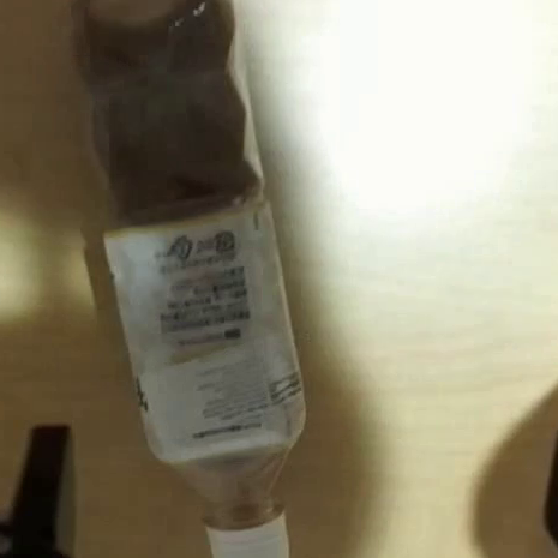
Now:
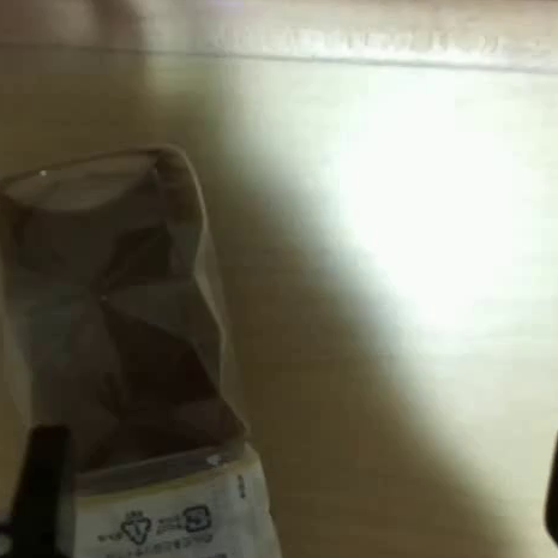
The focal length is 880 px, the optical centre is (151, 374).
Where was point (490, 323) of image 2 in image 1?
[452, 129]
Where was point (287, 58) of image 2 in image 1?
out of view
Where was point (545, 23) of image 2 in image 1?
out of view
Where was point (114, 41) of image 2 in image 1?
out of view
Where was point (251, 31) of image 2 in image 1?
out of view
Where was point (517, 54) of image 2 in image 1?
out of view
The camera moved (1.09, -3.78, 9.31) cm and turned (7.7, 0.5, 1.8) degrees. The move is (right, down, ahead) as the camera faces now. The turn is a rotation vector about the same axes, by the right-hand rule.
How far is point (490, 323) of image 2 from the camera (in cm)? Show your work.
Same point in image 1: (452, 129)
Lens distortion: small
Corrected for the turn = (452, 129) rotated by (-7.7, -0.5, -1.8) degrees = (429, 244)
Parallax in y = 244 - 323 = -79 px
Pixels from centre = 244 - 374 = -130 px
Depth = (focal length · move down - pixels from centre · move ahead) / parallax = (880 · (-3.78) - (-130) · 9.31) / (-79) = (-3326.4 - (-1210.3)) / (-79) = -2116.1 / (-79) = 26.8 cm
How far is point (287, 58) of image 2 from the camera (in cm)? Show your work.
Same point in image 1: out of view, so can't triangulate
Depth by eye ≈ 27.4 cm
